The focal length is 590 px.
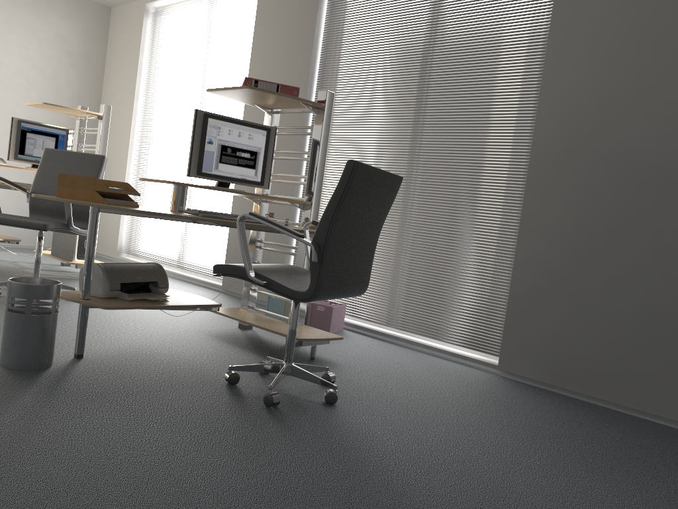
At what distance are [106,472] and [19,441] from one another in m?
0.34

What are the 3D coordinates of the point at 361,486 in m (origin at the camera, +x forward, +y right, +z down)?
(1.81, 0.07, 0.72)

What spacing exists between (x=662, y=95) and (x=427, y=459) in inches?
90.9

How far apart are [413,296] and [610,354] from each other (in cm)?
136

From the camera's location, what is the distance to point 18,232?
671 cm

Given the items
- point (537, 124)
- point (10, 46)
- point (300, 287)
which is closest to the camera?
point (300, 287)

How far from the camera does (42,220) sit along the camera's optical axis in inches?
150

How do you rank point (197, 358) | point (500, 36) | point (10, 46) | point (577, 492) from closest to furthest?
point (577, 492)
point (197, 358)
point (500, 36)
point (10, 46)

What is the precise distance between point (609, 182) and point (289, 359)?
201 centimetres

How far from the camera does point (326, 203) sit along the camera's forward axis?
474 centimetres

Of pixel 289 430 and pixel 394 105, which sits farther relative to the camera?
pixel 394 105

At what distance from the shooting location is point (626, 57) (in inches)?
126

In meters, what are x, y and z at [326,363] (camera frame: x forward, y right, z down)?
(3.30, -0.07, 0.61)

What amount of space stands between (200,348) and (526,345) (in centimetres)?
190

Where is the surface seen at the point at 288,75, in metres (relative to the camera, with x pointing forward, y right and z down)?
(5.00, -0.43, -1.52)

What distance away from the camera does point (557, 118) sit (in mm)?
3449

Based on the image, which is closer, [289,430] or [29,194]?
[289,430]

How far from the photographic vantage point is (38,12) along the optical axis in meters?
6.55

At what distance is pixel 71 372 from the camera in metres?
2.53

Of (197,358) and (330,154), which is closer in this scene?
(197,358)

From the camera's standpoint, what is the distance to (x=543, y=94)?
3.51m

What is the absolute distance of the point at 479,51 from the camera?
3886 mm

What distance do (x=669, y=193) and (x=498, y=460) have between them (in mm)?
1780
